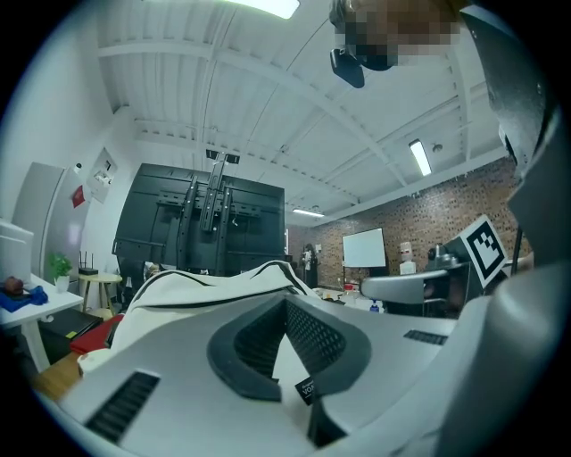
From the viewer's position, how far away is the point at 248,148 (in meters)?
2.196

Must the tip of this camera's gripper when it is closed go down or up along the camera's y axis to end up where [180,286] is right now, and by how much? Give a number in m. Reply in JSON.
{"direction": "down", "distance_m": 0.059}

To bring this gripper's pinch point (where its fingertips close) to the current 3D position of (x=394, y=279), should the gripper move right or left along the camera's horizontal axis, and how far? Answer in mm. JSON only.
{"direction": "right", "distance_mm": 113}

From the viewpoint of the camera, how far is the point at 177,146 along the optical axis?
1.732m

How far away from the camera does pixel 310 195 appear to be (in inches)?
158.81

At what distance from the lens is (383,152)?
2.024m

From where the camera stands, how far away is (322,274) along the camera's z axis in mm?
4929

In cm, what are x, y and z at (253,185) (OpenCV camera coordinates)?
(-24.9, -33.7, 106.1)

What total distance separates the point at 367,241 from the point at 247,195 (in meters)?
3.208

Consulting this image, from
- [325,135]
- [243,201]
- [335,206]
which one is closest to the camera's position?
[243,201]

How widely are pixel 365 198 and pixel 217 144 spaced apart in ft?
14.078

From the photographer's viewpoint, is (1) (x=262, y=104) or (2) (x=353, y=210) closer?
(1) (x=262, y=104)

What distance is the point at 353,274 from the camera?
348.3 cm

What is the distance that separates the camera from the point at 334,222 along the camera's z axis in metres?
4.848

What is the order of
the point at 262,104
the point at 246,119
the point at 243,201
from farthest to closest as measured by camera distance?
1. the point at 246,119
2. the point at 262,104
3. the point at 243,201

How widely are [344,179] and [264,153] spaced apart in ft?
6.795

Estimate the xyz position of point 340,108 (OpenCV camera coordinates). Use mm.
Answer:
(769, -1618, 1416)

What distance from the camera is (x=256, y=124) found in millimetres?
1727

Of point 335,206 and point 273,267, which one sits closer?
point 273,267

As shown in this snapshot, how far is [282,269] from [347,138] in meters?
2.496

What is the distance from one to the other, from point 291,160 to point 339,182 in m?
1.500

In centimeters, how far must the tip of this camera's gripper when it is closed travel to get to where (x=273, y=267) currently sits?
20.6

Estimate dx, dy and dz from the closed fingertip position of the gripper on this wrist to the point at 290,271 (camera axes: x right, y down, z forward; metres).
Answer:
(0.006, 0.051, 0.189)

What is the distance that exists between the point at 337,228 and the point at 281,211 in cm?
405.0

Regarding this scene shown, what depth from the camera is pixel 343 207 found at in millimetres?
4573

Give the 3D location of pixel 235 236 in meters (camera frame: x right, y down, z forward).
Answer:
(-0.326, 0.066, 0.878)
